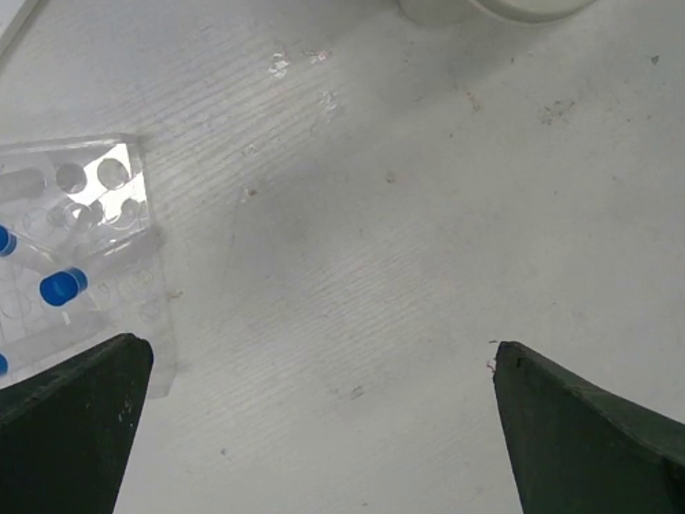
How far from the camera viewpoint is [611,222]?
0.35 m

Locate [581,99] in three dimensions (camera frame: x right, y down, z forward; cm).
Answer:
(13.6, -8.9, 34.0)

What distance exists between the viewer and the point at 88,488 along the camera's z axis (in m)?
0.11

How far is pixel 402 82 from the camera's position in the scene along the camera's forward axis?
0.33 meters

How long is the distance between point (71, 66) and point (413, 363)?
0.24 m

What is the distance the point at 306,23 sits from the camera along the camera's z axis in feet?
1.03

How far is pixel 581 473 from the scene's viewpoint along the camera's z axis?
0.09m

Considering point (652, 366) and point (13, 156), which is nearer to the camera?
point (13, 156)

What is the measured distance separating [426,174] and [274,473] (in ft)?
0.65

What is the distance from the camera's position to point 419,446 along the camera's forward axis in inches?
14.21

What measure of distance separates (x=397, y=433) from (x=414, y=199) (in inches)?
5.58

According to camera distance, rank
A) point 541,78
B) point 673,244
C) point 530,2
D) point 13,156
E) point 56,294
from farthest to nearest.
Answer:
point 673,244 → point 541,78 → point 13,156 → point 56,294 → point 530,2

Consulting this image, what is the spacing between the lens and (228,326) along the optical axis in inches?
13.16

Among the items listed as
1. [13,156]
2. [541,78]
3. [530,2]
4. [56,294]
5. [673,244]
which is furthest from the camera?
[673,244]

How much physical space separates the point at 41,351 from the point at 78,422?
9.57 inches

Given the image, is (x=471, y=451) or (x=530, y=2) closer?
(x=530, y=2)

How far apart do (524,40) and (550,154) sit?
6.4 centimetres

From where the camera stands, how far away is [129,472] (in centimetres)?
34.0

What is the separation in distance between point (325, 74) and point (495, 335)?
179 mm

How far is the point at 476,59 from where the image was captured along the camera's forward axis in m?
0.33

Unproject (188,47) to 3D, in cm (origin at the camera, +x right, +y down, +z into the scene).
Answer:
(-7.9, -10.8, 30.9)

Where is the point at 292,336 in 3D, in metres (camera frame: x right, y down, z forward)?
(-0.029, 0.046, 0.340)

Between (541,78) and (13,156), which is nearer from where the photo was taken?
(13,156)
